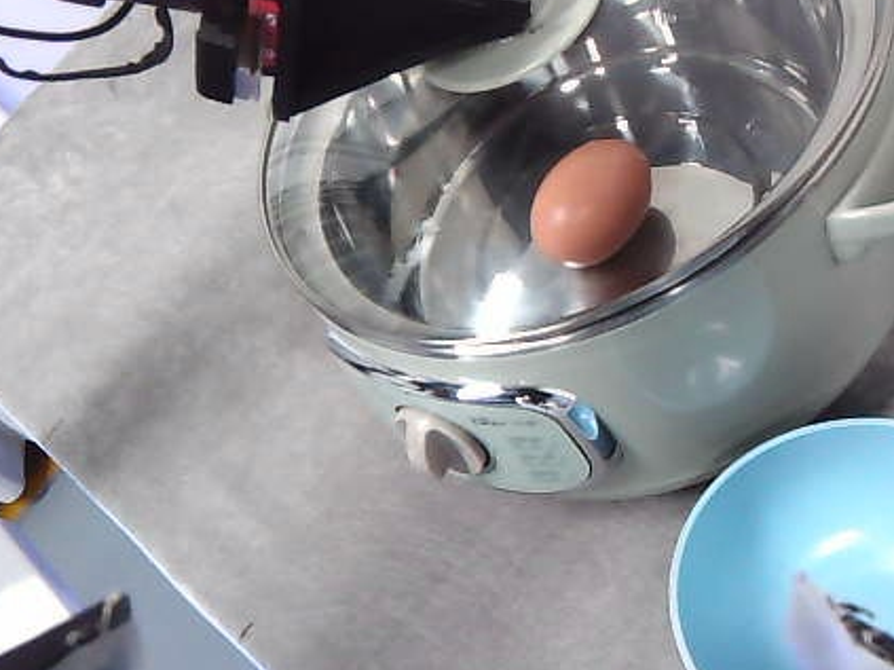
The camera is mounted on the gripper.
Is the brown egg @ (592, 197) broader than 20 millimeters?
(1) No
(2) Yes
2
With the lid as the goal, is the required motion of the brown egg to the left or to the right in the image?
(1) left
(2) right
2
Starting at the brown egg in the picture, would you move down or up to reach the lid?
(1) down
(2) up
2
